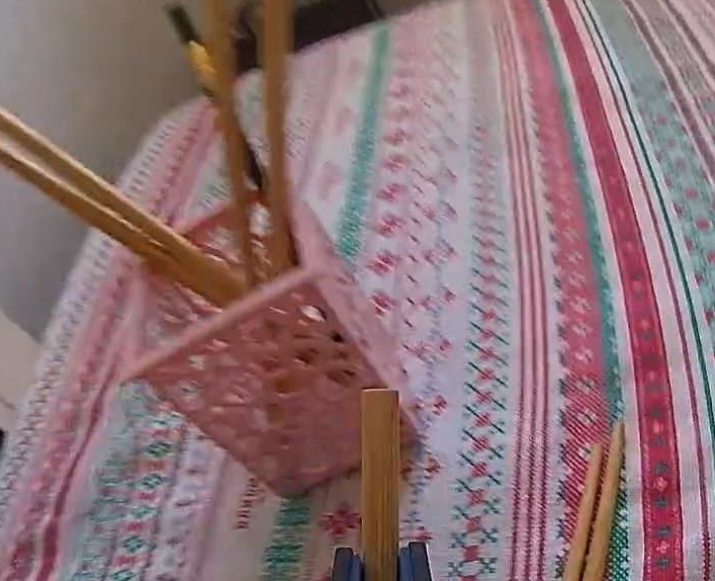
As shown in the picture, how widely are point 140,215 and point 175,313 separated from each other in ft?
0.15

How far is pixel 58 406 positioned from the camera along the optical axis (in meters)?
0.39

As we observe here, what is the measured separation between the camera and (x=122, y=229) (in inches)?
9.62

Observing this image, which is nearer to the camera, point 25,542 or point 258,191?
point 258,191

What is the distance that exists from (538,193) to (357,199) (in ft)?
0.38

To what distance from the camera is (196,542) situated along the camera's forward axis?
0.26 m

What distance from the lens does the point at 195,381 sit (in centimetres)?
21.8

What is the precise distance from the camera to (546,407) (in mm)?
234

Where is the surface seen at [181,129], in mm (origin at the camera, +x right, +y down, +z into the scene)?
(-175, -167, 599)

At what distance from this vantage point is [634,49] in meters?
0.38

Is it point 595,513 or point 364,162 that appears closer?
point 595,513

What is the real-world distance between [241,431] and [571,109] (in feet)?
0.89

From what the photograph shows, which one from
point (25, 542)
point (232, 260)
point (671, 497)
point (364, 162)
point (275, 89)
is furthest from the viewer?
point (364, 162)

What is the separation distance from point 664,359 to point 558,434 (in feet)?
0.17

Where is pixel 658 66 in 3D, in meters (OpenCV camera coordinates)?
(0.190, -0.155, 0.356)

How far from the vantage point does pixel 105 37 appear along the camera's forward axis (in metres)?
0.75

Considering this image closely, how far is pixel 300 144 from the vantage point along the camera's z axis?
46.5cm
